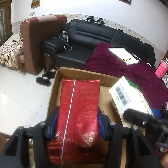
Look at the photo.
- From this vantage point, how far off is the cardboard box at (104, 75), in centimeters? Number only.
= 20.1
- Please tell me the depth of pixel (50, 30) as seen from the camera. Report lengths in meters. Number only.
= 0.930
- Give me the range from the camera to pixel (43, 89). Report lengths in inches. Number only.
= 40.8
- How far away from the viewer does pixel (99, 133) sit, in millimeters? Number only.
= 81
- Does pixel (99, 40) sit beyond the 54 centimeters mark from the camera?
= yep
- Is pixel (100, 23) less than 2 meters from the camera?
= yep
